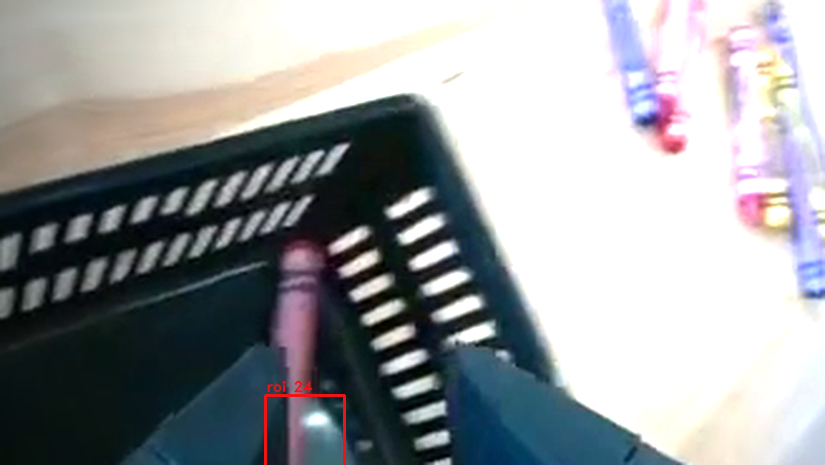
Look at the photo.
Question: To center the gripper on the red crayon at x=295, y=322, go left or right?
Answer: To grasp the red crayon at x=295, y=322, the jaws have to slide left.

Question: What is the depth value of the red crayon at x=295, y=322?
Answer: The z-distance from the camera to the red crayon at x=295, y=322 is 0.208 meters.

